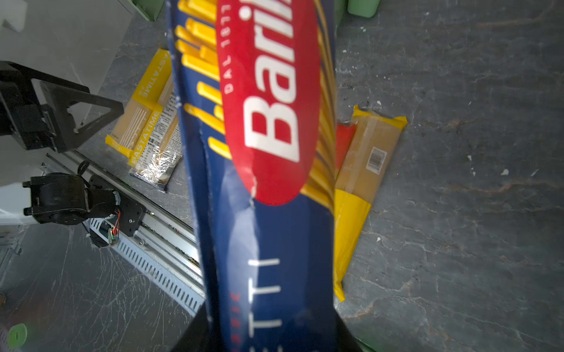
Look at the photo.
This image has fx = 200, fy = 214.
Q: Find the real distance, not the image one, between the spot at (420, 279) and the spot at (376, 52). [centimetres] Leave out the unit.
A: 38.0
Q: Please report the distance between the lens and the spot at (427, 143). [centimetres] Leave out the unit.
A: 33.4
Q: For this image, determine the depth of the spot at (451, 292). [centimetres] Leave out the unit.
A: 29.8
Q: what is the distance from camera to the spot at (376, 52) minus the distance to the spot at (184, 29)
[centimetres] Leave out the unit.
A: 31.5
